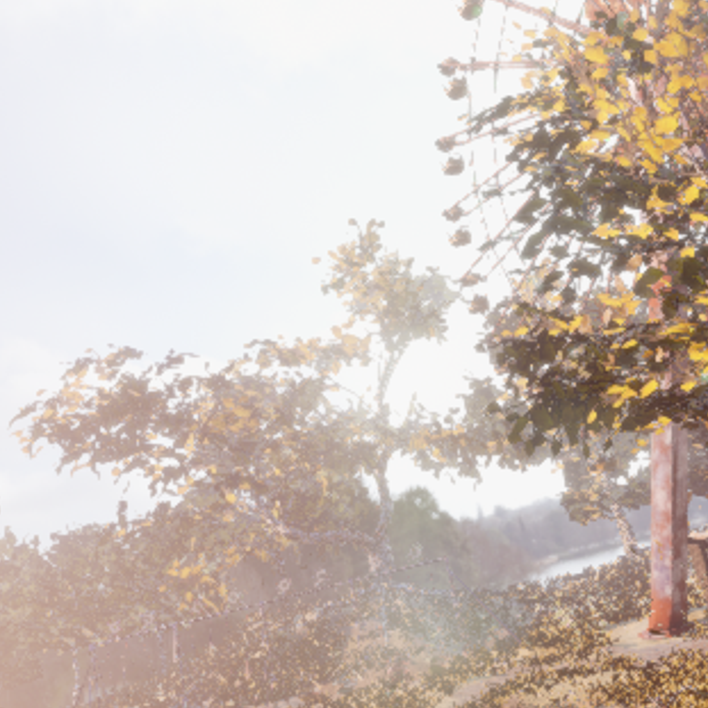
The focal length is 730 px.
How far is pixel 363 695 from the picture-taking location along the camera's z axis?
1507 inches

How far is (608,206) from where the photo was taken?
14.9 m

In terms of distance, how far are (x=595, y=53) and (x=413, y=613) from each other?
43.4m

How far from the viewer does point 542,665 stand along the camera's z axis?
3224 cm

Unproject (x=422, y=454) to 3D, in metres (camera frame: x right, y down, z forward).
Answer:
(7.02, 9.80, 70.44)

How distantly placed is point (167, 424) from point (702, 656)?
36.1 m

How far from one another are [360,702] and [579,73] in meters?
31.2

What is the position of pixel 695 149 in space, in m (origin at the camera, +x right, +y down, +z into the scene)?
(15.62, -9.28, 32.01)

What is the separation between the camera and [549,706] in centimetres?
2568

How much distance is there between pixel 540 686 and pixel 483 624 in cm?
2237

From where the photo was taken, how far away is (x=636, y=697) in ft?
77.4

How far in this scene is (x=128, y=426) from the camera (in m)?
53.4

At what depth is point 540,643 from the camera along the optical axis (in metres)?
35.6

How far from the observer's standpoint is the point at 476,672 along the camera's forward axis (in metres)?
32.7

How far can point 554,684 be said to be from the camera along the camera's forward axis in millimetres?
27453

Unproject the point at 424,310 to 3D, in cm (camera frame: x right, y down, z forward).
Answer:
(689, -396, 6721)
